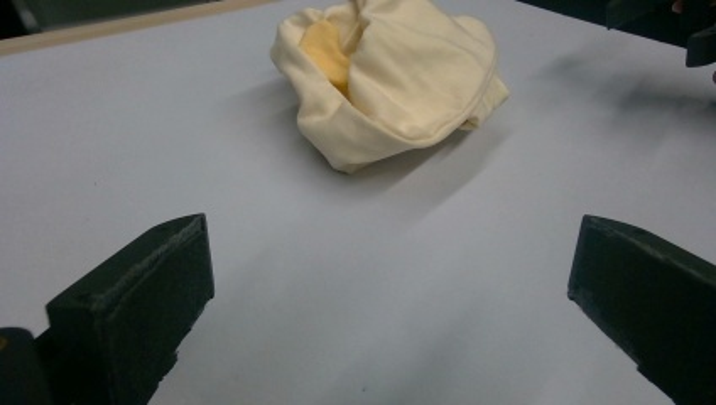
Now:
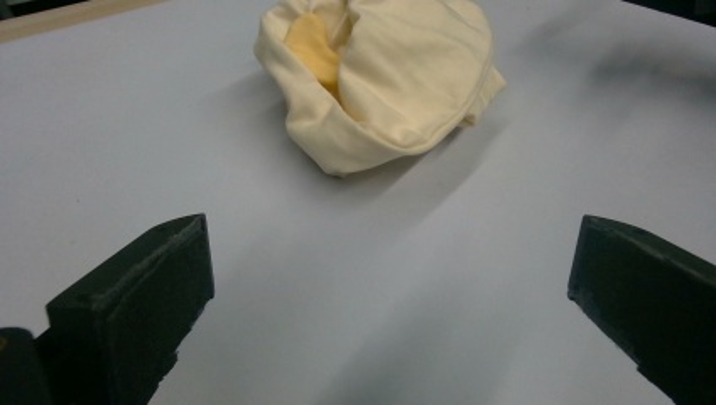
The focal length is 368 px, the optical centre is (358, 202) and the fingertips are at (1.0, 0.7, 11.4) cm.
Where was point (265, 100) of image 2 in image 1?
[279, 104]
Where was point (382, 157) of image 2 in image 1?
[389, 149]
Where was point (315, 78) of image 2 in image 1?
[326, 78]
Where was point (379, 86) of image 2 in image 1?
[386, 86]
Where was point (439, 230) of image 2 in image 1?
[443, 225]
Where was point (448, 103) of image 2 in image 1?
[452, 104]
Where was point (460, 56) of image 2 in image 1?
[464, 62]
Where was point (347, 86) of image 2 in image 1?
[356, 85]
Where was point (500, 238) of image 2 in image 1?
[503, 235]
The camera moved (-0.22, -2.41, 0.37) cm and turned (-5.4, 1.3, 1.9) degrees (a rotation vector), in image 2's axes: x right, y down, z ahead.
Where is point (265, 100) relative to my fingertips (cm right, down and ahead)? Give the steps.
Match in image 1: (279, 104)
Lens distortion: small
Corrected for the turn = (279, 104) rotated by (5.4, -1.3, -1.9) degrees = (264, 68)
Parallax in y = 68 − 100 = -32 px
Pixels from centre = 68 − 202 = -134 px
Depth = (focal length × move down − pixels from centre × move ahead) ÷ parallax = (368 × (-2.41) − (-134) × 0.37) ÷ (-32) = (-886.88 − (-49.58)) ÷ (-32) = -837.3 ÷ (-32) = 26.2 cm
Right of the camera = (x − centre x) × depth ÷ focal length = (265 − 358) × 26.2 ÷ 368 = -6.6 cm
Down from the camera = (y − centre y) × depth ÷ focal length = (100 − 202) × 26.2 ÷ 368 = -7.3 cm
Offset = (right, down, depth) − fingertips = (-6.6, -7.3, 26.2) − (1.0, 0.7, 11.4) = (-7.6, -8.0, 14.8) cm
Between the fingers? no
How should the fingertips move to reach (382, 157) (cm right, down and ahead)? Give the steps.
Match in image 1: (389, 149)
Lens distortion: small
Corrected for the turn = (389, 149) rotated by (5.4, -1.3, -1.9) degrees = (379, 112)
Parallax in y = 112 − 157 = -45 px
Pixels from centre = 112 − 202 = -90 px
Depth = (focal length × move down − pixels from centre × move ahead) ÷ parallax = (368 × (-2.41) − (-90) × 0.37) ÷ (-45) = (-886.88 − (-33.3)) ÷ (-45) = -853.58 ÷ (-45) = 19.0 cm
Right of the camera = (x − centre x) × depth ÷ focal length = (382 − 358) × 19.0 ÷ 368 = 1.2 cm
Down from the camera = (y − centre y) × depth ÷ focal length = (157 − 202) × 19.0 ÷ 368 = -2.3 cm
Offset = (right, down, depth) − fingertips = (1.2, -2.3, 19.0) − (1.0, 0.7, 11.4) = (0.2, -3.0, 7.6) cm
Between the fingers? no
